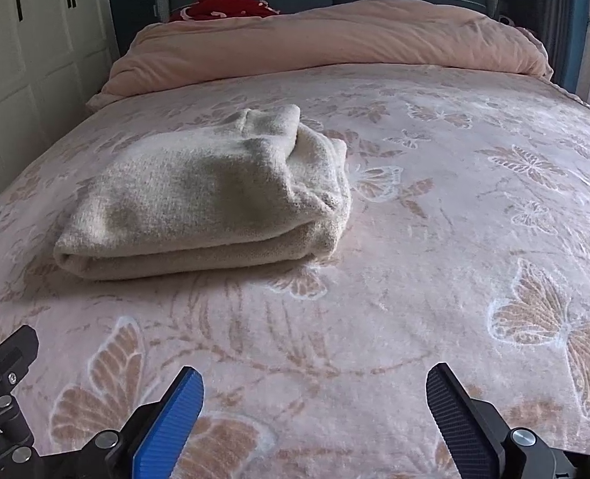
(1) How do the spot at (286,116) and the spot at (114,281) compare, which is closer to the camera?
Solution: The spot at (114,281)
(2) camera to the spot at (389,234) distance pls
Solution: 272 mm
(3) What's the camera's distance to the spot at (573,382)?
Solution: 143 mm
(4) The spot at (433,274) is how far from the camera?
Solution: 231 mm
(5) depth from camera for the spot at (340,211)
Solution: 231 mm
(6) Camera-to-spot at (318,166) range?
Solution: 265 mm
